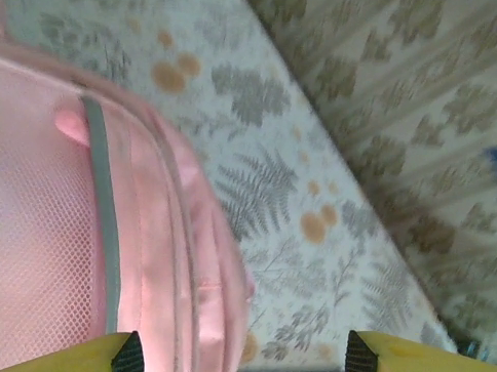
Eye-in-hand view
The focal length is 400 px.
Q: Is the grey-green trim strip at column 93, row 111 on the gripper's line, within 4cm? Write 1 for yes and 0 for no.
A: 0
Q: Compute the lateral displacement of the bag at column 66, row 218 from the center of the fingertips. No need to be exact.
A: 8cm left.
Q: Along the line the hand is pointing, how far ahead of the fingertips does the grey-green trim strip at column 93, row 111 lie? No need to be exact.
A: 15cm.
Q: Tell me the along-axis distance from the gripper's tips to the bag. No need to be exact.
A: 10cm.
